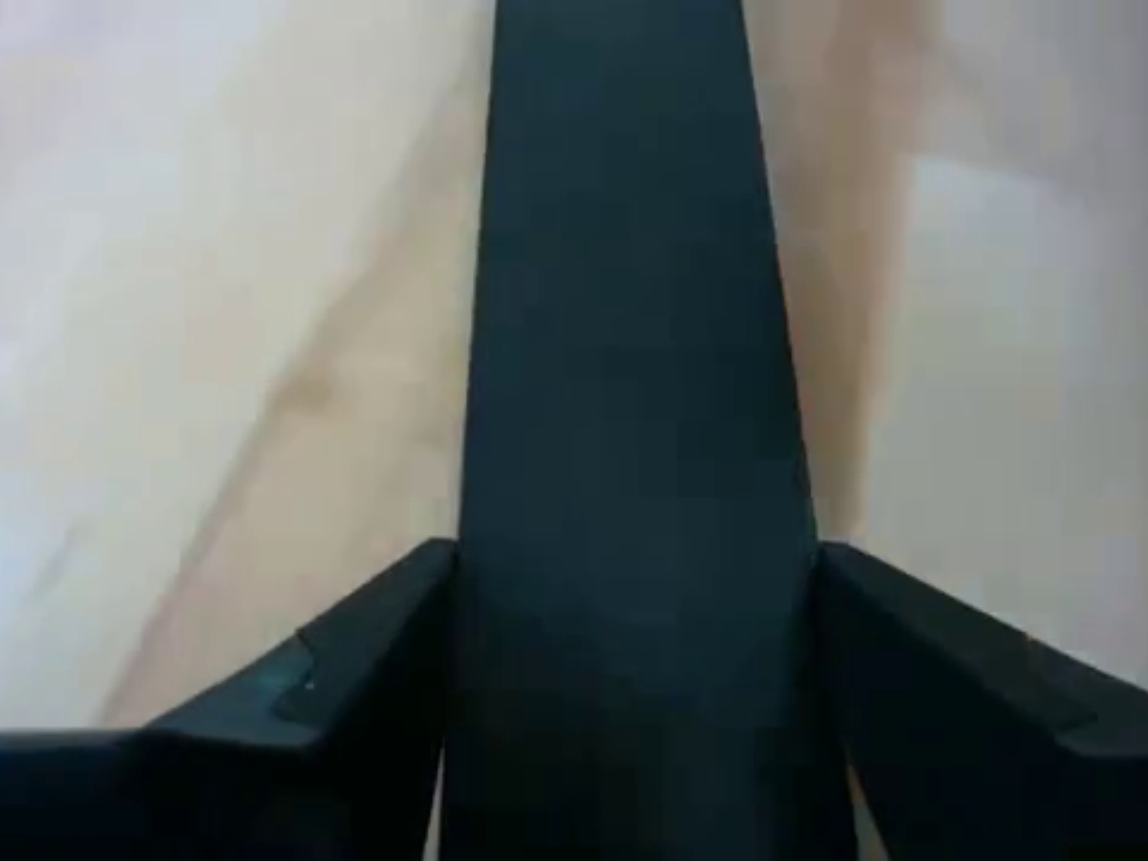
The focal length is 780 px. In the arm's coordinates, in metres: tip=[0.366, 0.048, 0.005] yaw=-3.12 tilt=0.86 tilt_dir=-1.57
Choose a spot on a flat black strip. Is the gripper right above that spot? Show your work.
Flat black strip: at (632, 479)
Spot straight below the gripper: (639, 574)
Gap right in the picture ≈ -0.001 m
Gap up in the picture ≈ 0.013 m
Picture right, in the arm's axes = (cos(yaw), sin(yaw)) = (cos(-3.12), sin(-3.12)) = (-1.000, -0.022)
Picture up, in the arm's axes = (-sin(yaw), cos(yaw)) = (0.022, -1.000)
Move = gap right * picture right + gap up * picture up = -0.001 * (-1.000, -0.022) + 0.013 * (0.022, -1.000) = (0.001, -0.013) m
New position = tip + move = (0.366, 0.048) + (0.001, -0.013) = (0.367, 0.035) m
Length of the move = sqrt(0.001^2 + (-0.013)^2) = 0.013 m
Lined up (within 0.02 m)? 0.013 < 0.02, so yes
